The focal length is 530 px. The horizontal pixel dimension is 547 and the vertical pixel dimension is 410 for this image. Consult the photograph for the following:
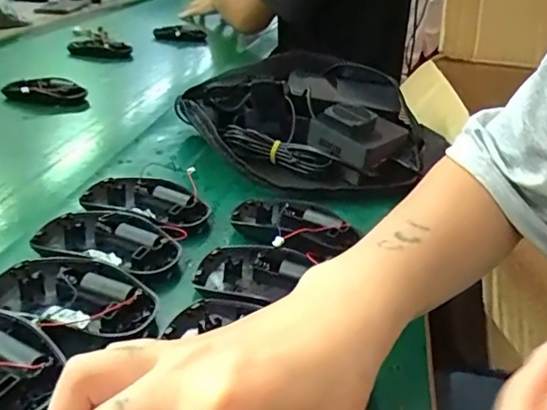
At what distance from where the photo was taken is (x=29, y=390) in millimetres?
261

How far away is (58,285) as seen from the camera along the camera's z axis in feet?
1.082

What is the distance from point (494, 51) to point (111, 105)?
583 mm

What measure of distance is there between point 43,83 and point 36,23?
0.451 metres

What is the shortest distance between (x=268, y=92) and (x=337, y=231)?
0.685ft

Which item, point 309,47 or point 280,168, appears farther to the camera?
point 309,47

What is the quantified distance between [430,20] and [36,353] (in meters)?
1.974

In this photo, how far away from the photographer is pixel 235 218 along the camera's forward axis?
0.423 meters

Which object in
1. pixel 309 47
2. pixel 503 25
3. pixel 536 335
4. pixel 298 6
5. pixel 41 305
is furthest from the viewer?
pixel 309 47

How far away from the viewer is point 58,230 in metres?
0.385

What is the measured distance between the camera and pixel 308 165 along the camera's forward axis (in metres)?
0.517

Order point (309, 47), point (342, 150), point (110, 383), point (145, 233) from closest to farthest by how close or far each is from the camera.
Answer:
point (110, 383) < point (145, 233) < point (342, 150) < point (309, 47)

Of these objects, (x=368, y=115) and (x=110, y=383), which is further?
(x=368, y=115)

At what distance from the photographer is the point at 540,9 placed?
84.5 cm

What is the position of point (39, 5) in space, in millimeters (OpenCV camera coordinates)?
(-493, -420, 1110)

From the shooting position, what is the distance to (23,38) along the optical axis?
93.4 centimetres

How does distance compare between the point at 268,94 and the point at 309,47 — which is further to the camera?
the point at 309,47

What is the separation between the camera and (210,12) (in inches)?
47.15

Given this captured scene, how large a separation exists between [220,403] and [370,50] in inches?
40.89

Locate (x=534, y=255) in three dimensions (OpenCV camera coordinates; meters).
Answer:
(0.217, 0.042, 0.438)

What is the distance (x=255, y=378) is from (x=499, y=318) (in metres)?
0.314

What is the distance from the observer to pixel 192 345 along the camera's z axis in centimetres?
20.4

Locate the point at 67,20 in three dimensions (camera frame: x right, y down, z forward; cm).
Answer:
(-41.6, -37.1, 106.2)
